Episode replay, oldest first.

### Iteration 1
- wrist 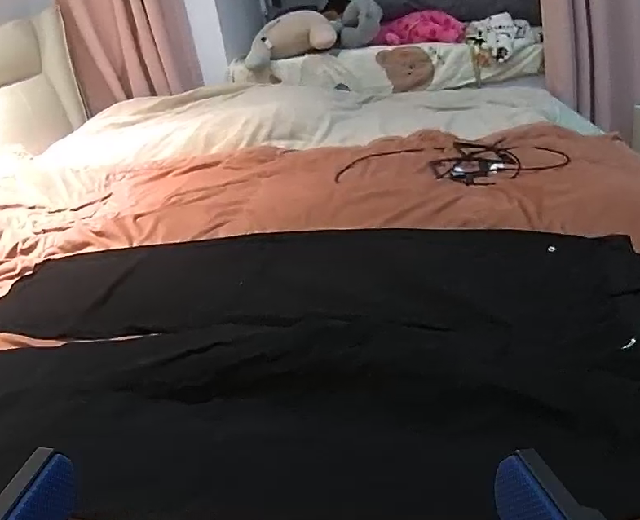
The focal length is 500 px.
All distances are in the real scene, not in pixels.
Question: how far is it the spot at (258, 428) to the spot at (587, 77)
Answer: 1.87m

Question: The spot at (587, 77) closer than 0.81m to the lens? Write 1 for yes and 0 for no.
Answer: 0

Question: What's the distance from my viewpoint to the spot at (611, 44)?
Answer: 1.58m


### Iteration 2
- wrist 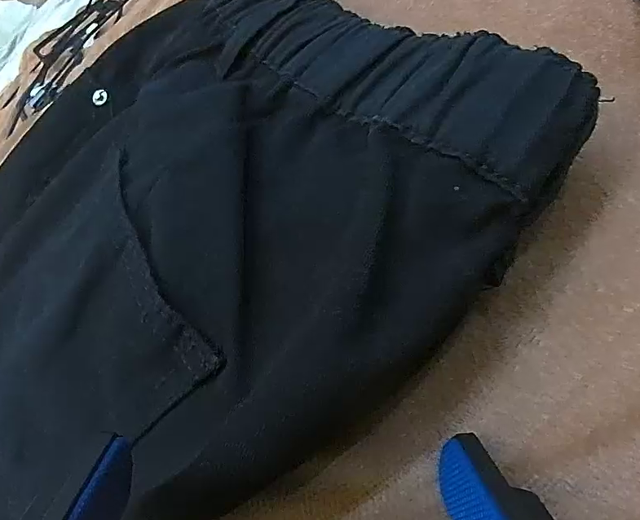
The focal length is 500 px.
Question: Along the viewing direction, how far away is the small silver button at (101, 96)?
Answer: 0.24m

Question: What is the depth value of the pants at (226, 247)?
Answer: 0.15m

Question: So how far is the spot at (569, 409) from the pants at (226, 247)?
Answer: 0.10m

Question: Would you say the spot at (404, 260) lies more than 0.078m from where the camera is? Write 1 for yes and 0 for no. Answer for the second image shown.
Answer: 1


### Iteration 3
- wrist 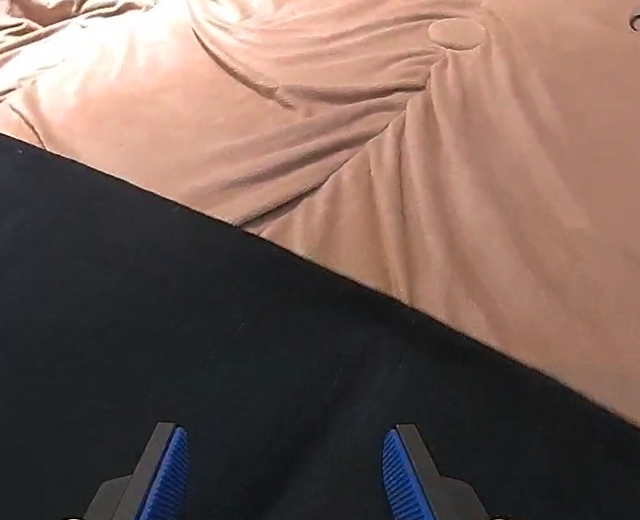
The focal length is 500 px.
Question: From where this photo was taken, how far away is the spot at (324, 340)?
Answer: 0.22m

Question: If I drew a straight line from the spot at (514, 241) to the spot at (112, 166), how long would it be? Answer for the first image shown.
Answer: 1.01m


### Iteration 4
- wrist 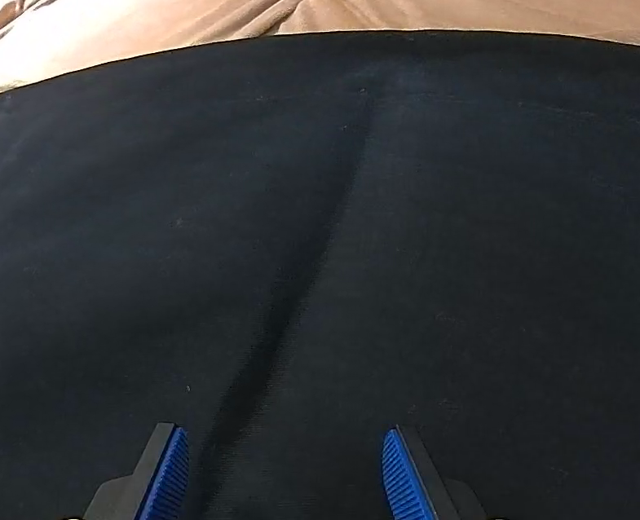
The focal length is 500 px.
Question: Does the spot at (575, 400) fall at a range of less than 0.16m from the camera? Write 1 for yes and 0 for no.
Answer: 1

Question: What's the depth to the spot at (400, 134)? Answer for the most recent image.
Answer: 0.20m

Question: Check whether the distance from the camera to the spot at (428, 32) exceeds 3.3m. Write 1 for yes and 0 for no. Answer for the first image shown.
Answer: 0


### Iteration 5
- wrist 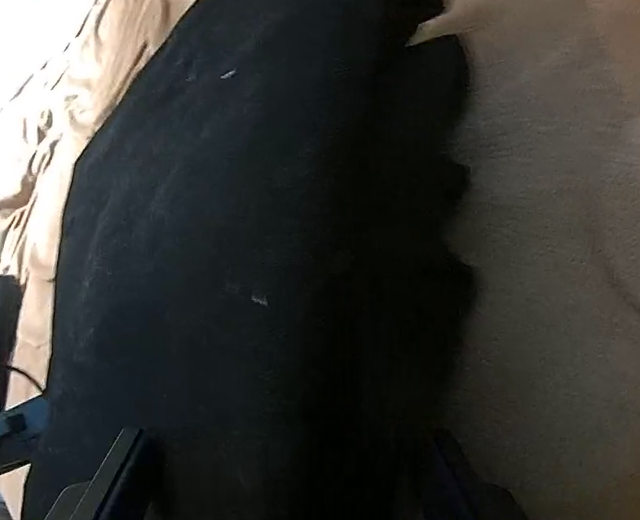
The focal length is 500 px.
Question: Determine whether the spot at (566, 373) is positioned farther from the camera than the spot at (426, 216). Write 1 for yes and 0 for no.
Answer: 0

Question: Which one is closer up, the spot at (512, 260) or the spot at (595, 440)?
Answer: The spot at (595, 440)

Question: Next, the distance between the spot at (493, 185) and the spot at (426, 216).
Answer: 0.02m

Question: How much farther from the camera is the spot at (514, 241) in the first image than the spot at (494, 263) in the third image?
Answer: 0.26m

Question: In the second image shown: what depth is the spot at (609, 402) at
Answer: 0.10m

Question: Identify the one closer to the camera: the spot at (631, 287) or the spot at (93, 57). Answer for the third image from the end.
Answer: The spot at (631, 287)

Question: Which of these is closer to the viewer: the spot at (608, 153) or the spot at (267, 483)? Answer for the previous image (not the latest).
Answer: The spot at (267, 483)

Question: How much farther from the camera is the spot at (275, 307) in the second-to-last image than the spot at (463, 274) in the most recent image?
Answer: 0.03m

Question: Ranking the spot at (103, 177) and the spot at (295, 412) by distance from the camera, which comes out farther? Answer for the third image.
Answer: The spot at (103, 177)

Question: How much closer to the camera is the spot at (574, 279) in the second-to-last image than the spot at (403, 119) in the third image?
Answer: 0.21m

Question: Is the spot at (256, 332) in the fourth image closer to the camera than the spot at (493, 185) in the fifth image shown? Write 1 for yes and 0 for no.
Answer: 0

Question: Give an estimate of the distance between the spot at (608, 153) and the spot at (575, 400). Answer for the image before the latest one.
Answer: 0.09m

